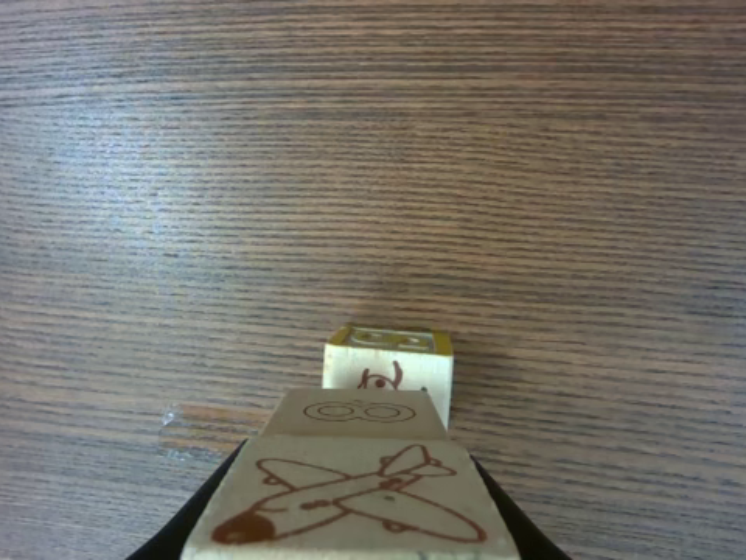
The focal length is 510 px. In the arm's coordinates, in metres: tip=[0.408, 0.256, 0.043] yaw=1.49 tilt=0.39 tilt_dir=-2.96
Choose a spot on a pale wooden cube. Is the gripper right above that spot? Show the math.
Pale wooden cube: at (376, 358)
Going straight down, the gripper lands at: (372, 388)
Error right in the image ≈ 0.003 m
Error up in the image ≈ 0.015 m
Image right, in the arm's axes = (cos(yaw), sin(yaw)) = (cos(1.49), sin(1.49)) = (0.081, 0.997)
Image up, in the arm's axes = (-sin(yaw), cos(yaw)) = (-0.997, 0.081)
Move = error right · image right + error up · image up = 0.003 · (0.081, 0.997) + 0.015 · (-0.997, 0.081) = (-0.015, 0.004) m
New position = tip + move = (0.408, 0.256) + (-0.015, 0.004) = (0.393, 0.260) m
Length of the move = √((-0.015)² + 0.004²) = 0.016 m
Lined up (within 0.02 m)? 0.016 < 0.02, so yes
